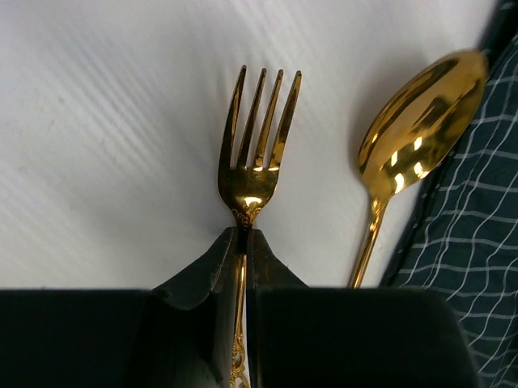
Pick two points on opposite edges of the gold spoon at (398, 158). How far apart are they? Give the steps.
Actual span ≈ 3.0 cm
Edge pixels: (365, 136), (425, 176)
Span in the image = √((425 - 365)² + (176 - 136)²) = 72 px
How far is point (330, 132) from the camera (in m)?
0.136
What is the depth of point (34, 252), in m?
0.139
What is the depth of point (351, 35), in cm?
12.2
